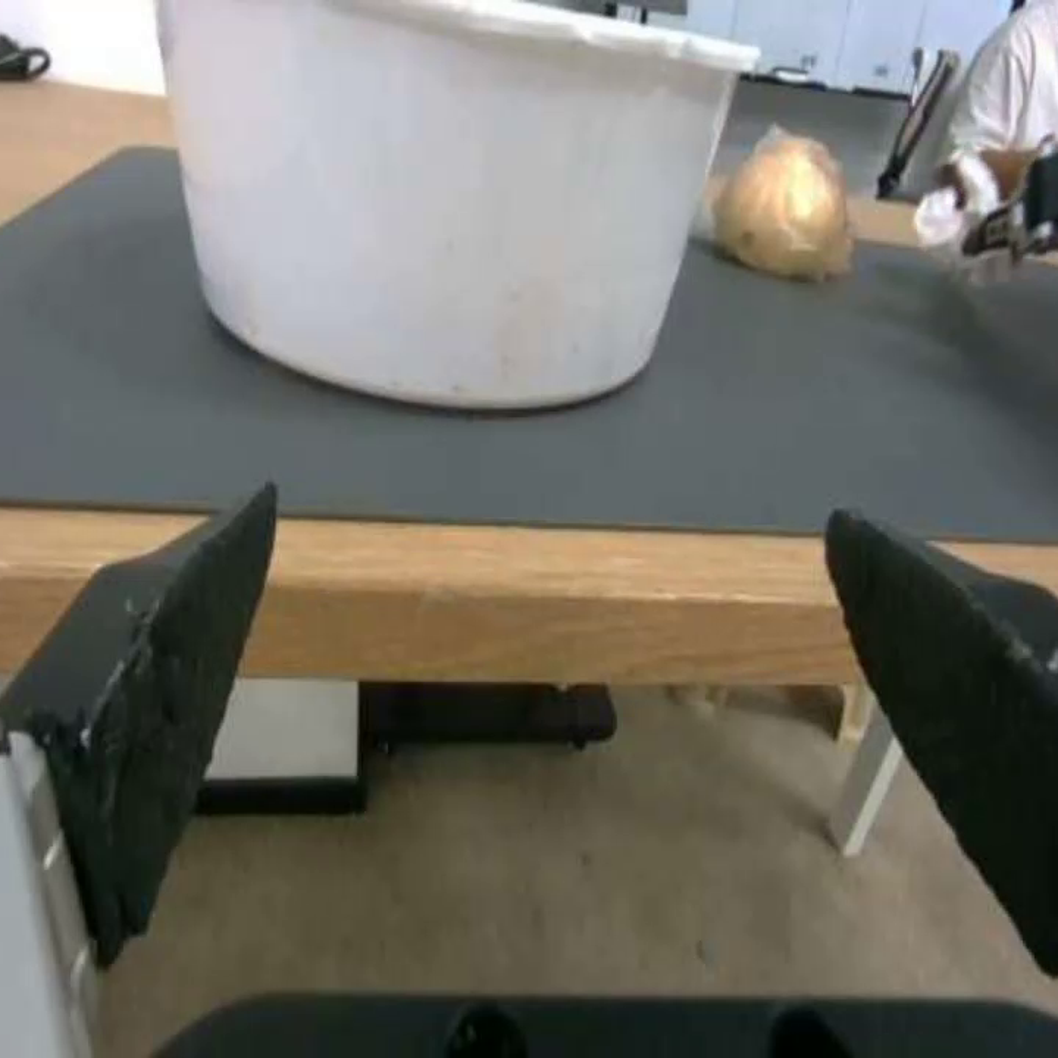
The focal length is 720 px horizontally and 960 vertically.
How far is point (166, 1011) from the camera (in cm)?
86.5
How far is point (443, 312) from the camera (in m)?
0.211
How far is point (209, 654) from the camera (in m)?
0.102
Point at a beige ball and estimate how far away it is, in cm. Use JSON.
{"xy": [781, 210], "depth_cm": 43.1}
